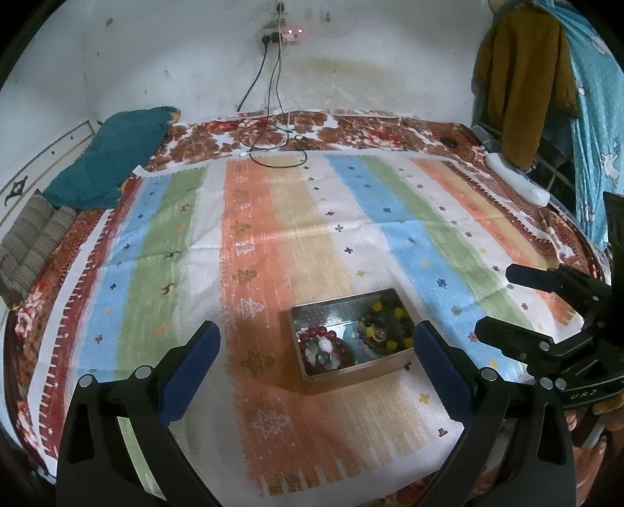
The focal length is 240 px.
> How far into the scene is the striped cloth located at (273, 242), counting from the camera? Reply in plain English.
The striped cloth located at (273, 242) is at a depth of 17.2 in.
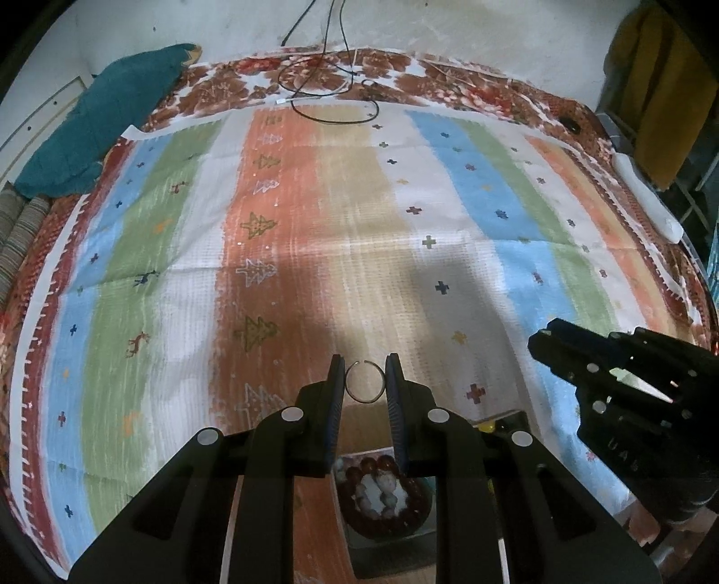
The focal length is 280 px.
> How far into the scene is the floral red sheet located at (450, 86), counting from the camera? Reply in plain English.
The floral red sheet located at (450, 86) is at a depth of 23.6 in.
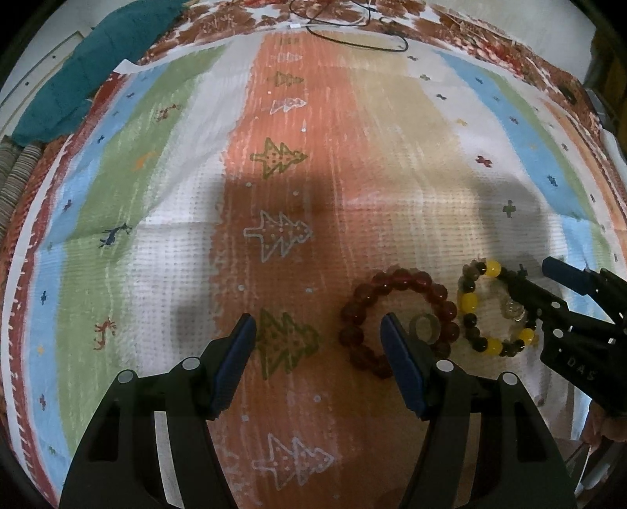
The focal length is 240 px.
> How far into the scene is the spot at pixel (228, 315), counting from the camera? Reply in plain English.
The spot at pixel (228, 315) is at a depth of 4.9 in.
